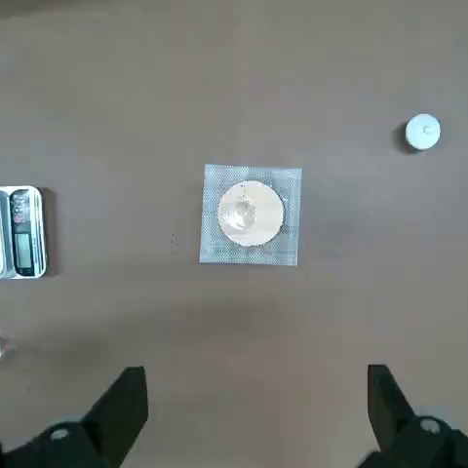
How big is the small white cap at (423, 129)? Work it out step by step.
True size ≈ 5.2 cm
Edge pixels: (423, 114), (423, 149)
Size in the image = 149 − 114 = 35 px
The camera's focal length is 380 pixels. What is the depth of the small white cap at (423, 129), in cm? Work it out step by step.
Depth = focal length × true size / size in the image = 380 × 5.2 / 35 = 56.5 cm
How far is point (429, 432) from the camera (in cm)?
9.4
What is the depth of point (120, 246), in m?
0.615
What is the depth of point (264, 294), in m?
0.613
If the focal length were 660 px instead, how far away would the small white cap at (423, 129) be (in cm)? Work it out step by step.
Depth = focal length × true size / size in the image = 660 × 5.2 / 35 = 98.1 cm
